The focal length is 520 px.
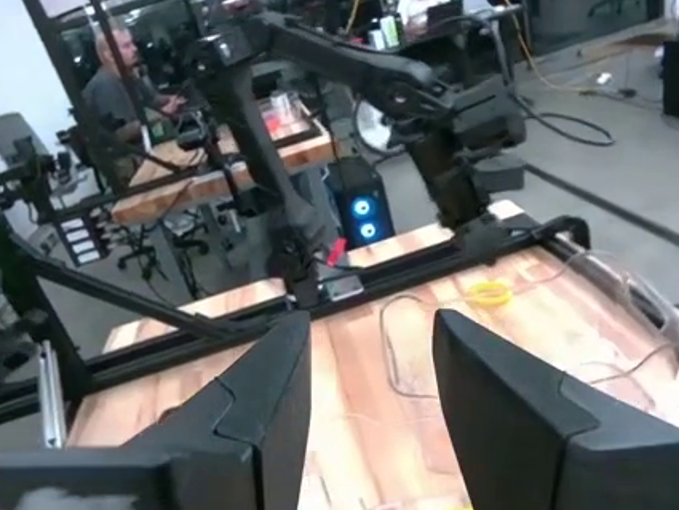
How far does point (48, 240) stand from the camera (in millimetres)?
1788

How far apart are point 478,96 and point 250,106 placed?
0.926ft

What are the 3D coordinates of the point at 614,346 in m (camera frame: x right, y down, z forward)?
(0.303, 0.100, 0.576)

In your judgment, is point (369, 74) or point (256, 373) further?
point (369, 74)

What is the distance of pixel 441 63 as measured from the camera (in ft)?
14.855

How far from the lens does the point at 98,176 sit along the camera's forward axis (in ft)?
6.167

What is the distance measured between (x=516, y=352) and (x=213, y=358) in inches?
28.58

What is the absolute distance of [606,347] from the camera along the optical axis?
0.577 meters

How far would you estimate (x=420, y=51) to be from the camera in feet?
14.589

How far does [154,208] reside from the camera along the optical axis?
1.727 m

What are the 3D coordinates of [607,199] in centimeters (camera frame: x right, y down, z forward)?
(139.0, -29.0, 269.4)

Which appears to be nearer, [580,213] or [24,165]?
[24,165]

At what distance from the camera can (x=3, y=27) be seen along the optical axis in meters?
3.331

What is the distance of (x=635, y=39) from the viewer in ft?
17.313

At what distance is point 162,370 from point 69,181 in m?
1.384

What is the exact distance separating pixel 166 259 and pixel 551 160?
2502 millimetres

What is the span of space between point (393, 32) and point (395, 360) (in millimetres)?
4159

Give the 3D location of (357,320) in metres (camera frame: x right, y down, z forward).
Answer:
(0.025, 0.095, 0.757)

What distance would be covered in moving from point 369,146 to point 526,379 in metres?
3.805

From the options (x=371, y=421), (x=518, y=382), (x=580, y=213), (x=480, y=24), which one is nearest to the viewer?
(x=518, y=382)

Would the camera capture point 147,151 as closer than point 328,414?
No

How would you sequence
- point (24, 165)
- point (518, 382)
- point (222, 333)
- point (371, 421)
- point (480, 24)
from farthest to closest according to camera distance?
point (480, 24) → point (24, 165) → point (222, 333) → point (371, 421) → point (518, 382)

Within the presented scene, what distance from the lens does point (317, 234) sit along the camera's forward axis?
0.740 metres
